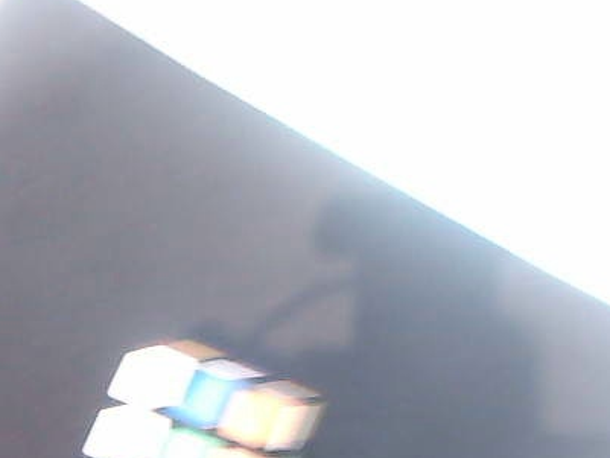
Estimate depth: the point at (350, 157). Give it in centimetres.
about 29.5 cm
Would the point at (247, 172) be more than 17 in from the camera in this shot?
no
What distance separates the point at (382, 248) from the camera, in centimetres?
about 28.6 cm
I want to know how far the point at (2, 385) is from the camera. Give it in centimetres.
about 29.0 cm
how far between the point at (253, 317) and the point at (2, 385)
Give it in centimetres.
about 10.3 cm
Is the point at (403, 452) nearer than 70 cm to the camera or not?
yes
